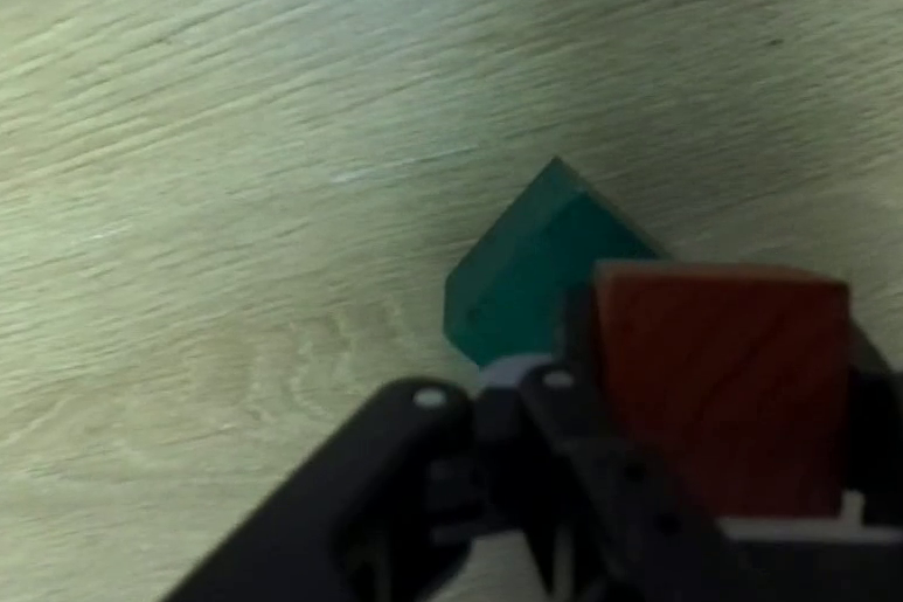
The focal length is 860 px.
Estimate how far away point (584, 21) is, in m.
0.24
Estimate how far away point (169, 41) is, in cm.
23.1
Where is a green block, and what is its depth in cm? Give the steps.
Position in the image: (543, 267)
Edges: (470, 359), (612, 204)
Size in pixels = sqrt((612 - 470)**2 + (359 - 204)**2) = 210 px
Real size ~ 5.4 cm
Distance from the camera = focal length * real size / size in pixels = 860 * 5.4 / 210 = 22.1 cm
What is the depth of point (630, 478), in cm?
9.6
